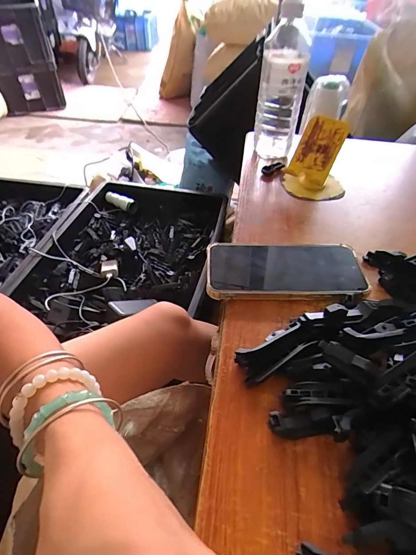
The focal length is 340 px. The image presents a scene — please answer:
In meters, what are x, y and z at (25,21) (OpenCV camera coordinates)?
(-1.141, -1.599, 2.160)

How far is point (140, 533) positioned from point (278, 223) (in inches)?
15.15

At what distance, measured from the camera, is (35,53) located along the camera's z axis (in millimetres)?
2207

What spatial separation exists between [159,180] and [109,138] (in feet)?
3.421

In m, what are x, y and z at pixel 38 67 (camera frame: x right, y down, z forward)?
(-1.119, -1.389, 2.281)

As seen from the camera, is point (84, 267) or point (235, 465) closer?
point (235, 465)

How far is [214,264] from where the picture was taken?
382mm

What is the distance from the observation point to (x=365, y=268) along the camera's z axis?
399 millimetres

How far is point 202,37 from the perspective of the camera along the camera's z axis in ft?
6.909

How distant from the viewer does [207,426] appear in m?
0.260

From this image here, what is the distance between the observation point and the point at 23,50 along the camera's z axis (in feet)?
7.184

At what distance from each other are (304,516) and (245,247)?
0.259 metres

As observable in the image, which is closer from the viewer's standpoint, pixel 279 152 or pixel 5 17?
pixel 279 152

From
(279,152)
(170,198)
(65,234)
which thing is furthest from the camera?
(170,198)

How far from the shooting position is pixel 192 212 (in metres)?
1.059

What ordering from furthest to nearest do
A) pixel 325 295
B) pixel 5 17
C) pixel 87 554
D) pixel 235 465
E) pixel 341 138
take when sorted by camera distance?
pixel 5 17 > pixel 341 138 > pixel 325 295 > pixel 235 465 > pixel 87 554

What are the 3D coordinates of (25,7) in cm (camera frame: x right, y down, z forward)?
(-114.9, -169.6, 217.0)

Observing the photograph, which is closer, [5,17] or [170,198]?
[170,198]

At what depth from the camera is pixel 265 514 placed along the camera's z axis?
221 mm

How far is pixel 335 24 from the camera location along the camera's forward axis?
201.1 cm

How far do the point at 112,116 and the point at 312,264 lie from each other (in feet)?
8.619

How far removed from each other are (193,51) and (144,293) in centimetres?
220.7

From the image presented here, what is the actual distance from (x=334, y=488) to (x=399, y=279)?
21.5 centimetres
